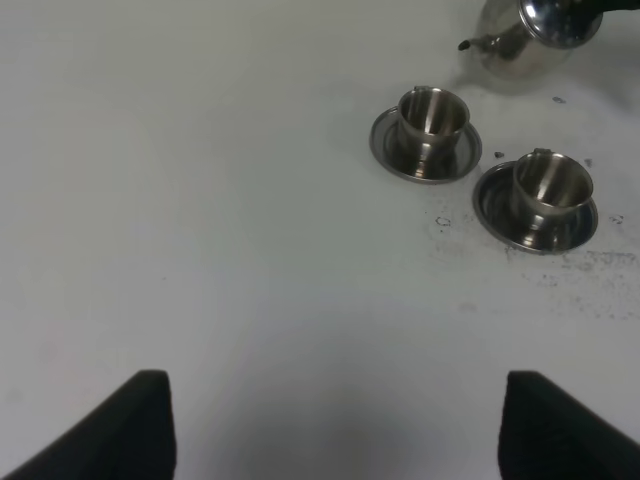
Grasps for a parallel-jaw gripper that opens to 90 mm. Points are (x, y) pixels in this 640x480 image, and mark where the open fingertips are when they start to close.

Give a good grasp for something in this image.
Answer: [[375, 132], [472, 154]]

